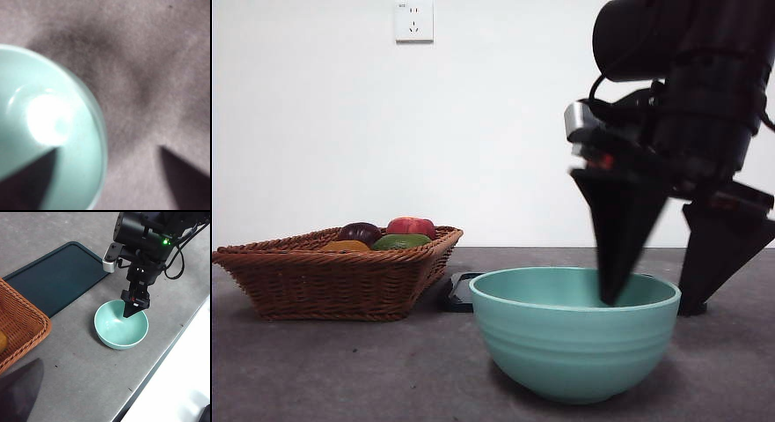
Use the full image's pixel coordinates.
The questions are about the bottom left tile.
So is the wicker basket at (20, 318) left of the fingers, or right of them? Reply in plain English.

To grasp the wicker basket at (20, 318), the jaws have to slide left.

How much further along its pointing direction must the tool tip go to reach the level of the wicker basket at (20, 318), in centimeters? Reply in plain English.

Along the tool axis, the wicker basket at (20, 318) sits beyond the tool tip by 34.8 cm.

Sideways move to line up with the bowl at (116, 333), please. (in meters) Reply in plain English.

The lateral shift required before the jaws line up with the bowl at (116, 333) is 0.032 m to the left.

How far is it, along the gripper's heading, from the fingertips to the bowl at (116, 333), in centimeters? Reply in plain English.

The gripper's remaining advance to be level with the bowl at (116, 333) is 38.2 cm.

